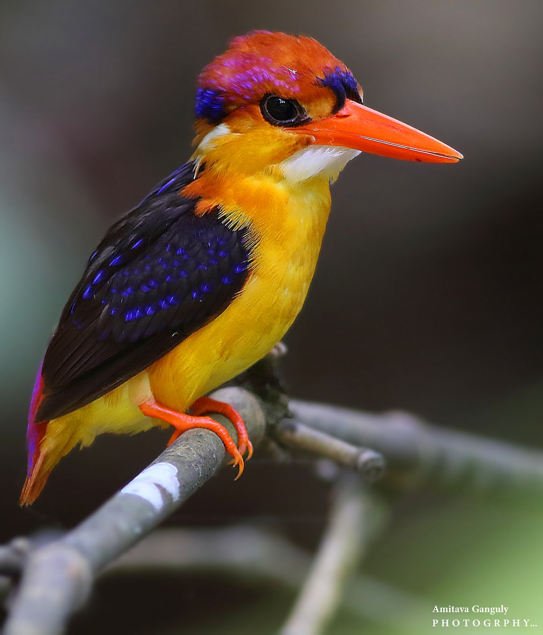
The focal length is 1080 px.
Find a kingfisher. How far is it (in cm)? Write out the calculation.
Position in the image: (210, 253)
Endpoints: (29, 504), (343, 65)
Size in pixels = sqrt((343 - 29)^2 + (504 - 65)^2) = 540 px
True size ≈ 11.0 cm
Depth = focal length * true size / size in pixels = 1080 * 11.0 / 540 = 22.0 cm
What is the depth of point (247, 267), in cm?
21.8
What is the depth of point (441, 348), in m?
0.28
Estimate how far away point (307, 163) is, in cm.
21.4
